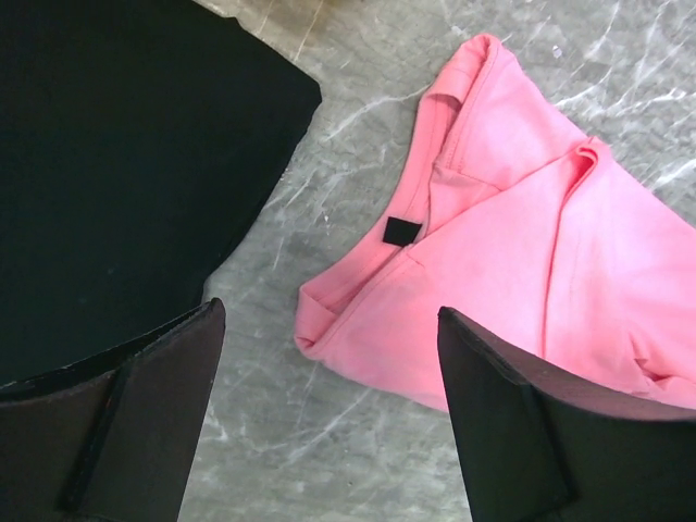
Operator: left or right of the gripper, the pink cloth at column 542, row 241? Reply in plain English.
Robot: Right, no doubt.
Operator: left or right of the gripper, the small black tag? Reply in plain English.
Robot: Right, no doubt.
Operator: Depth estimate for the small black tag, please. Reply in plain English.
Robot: Roughly 0.256 m from the viewpoint.
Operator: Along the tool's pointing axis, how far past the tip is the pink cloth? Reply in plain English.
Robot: 0.108 m along the approach axis.
